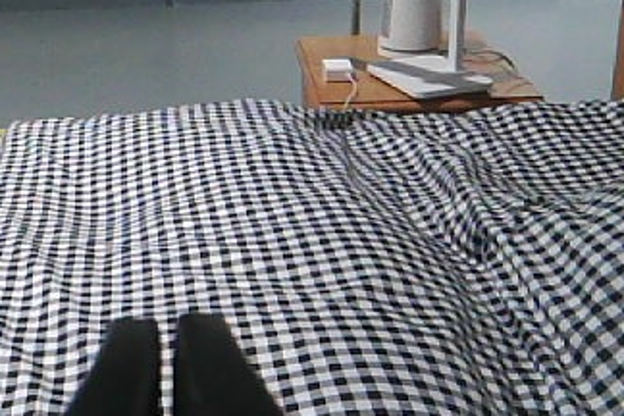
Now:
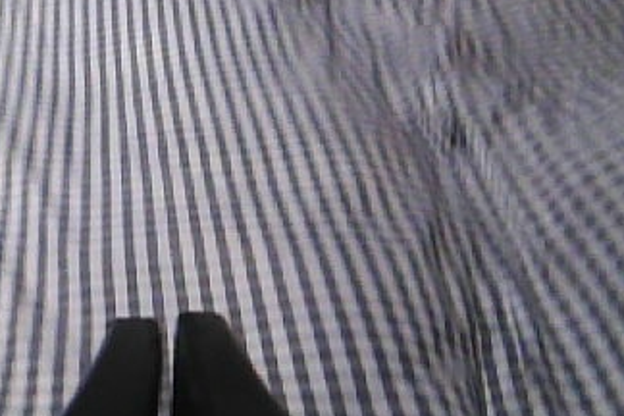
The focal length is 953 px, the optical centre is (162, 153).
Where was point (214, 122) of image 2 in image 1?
[234, 224]
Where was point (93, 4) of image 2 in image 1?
[115, 141]
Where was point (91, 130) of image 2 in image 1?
[112, 241]
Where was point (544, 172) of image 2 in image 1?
[569, 260]
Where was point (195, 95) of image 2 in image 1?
[215, 207]
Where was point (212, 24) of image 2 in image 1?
[231, 150]
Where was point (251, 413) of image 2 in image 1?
on the gripper
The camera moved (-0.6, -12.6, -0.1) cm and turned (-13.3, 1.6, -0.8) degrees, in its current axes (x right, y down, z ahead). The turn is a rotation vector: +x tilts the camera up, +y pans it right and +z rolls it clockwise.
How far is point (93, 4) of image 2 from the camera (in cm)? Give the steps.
Same point in image 1: (115, 141)
Lens distortion: small
With the camera's turn undone = (115, 141) rotated by (13.3, -1.6, 0.8) degrees = (88, -86)
Parallax in y = -86 - 4 = -90 px
Pixels from centre = -86 - 153 = -239 px
Depth = (focal length × move down - pixels from centre × move ahead) / parallax = (953 × (-12.6) - (-239) × (-0.1)) / (-90) = (-12007.8 - 23.9) / (-90) = -12031.7 / (-90) = 133.7 cm
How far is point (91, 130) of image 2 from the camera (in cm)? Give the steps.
Same point in image 1: (112, 241)
Lens distortion: small
With the camera's turn undone = (112, 241) rotated by (13.3, -1.6, 0.8) degrees = (85, 18)
Parallax in y = 18 - 130 = -112 px
Pixels from centre = 18 - 153 = -135 px
Depth = (focal length × move down - pixels from centre × move ahead) / parallax = (953 × (-12.6) - (-135) × (-0.1)) / (-112) = (-12007.8 - 13.5) / (-112) = -12021.3 / (-112) = 107.3 cm
